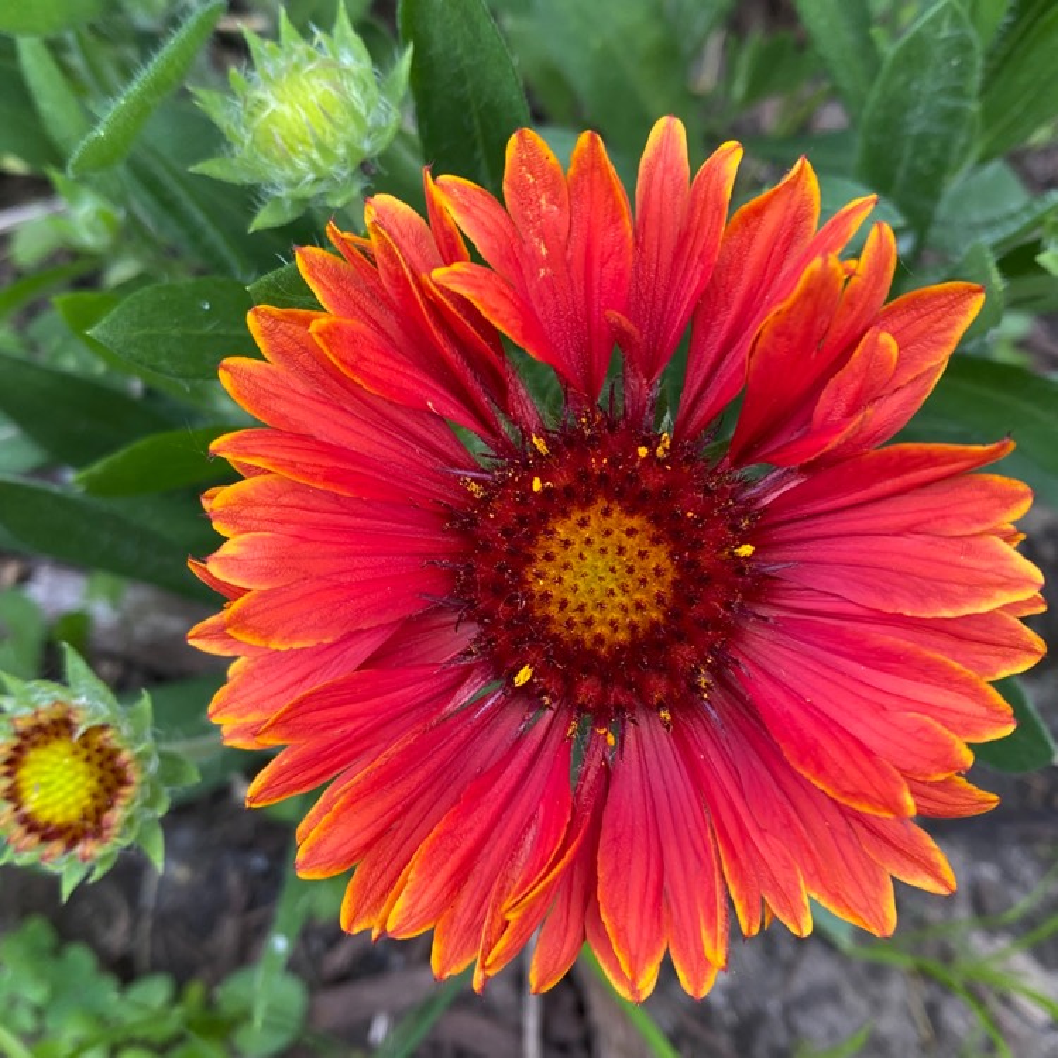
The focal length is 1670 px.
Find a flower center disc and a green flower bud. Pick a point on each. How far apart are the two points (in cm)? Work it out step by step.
Flower center disc: pixel (605, 569), depth: about 16.8 cm
Green flower bud: pixel (305, 120), depth: about 15.4 cm
Offset in the image plane: about 5.0 cm
Depth offset = 16.8 - 15.4 = 1.4 cm
Distance = sqrt(offset in the image plane^2 + depth offset^2) = sqrt(5.0^2 + 1.4^2) = 5.2 cm
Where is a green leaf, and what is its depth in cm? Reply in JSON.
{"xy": [179, 326], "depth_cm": 16.8}
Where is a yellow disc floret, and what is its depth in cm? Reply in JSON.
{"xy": [600, 574], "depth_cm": 16.8}
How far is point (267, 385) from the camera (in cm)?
14.8
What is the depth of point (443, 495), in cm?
17.0
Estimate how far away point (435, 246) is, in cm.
14.8
